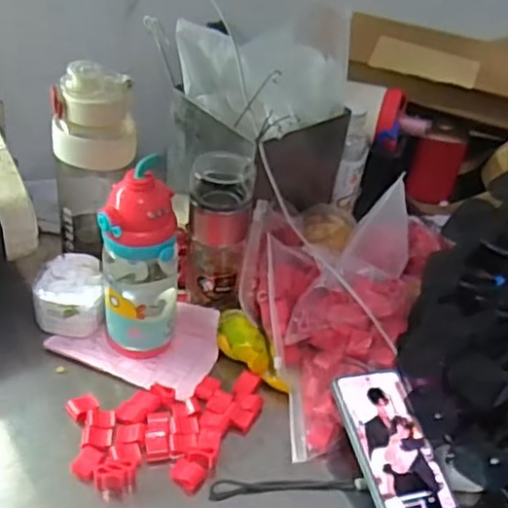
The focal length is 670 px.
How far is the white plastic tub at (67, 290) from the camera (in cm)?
74.6
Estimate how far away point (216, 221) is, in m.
0.68
